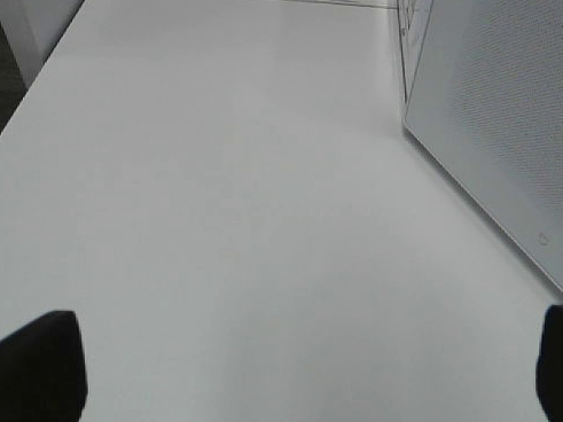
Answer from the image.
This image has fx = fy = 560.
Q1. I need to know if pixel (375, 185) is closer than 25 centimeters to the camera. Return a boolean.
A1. False

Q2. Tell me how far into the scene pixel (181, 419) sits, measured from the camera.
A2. Approx. 36.9 centimeters

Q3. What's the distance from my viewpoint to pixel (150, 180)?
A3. Approx. 51.0 centimeters

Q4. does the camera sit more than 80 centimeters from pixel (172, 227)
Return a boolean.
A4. False

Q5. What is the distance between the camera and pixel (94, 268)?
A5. Approx. 44.6 centimeters

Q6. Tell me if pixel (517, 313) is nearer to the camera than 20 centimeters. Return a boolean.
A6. False

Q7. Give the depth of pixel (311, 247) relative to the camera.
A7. Approx. 46.1 centimeters

